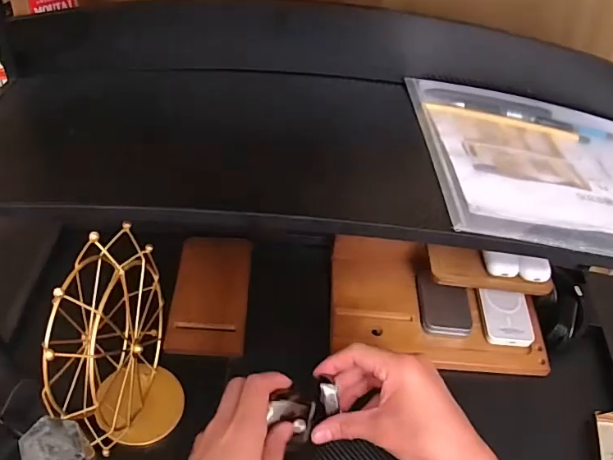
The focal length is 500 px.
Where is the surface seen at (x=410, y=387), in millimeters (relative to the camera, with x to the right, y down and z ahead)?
(81, 115, 362)

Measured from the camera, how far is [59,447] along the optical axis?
0.256m

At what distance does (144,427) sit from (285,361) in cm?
16.6

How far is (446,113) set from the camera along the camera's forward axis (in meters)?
0.455

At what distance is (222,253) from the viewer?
0.636 metres

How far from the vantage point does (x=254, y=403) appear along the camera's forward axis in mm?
354

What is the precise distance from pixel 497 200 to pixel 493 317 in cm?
27.3

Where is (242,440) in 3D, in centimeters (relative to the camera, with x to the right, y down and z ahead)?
(-4.3, 14.8, 33.1)

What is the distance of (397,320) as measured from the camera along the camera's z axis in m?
0.577

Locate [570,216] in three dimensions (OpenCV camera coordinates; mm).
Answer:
(206, -19, 354)

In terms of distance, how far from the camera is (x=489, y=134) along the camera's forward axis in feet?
1.454

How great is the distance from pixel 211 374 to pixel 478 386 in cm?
31.9

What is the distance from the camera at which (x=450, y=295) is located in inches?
23.26

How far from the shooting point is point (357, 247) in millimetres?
648

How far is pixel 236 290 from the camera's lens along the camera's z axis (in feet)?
1.943
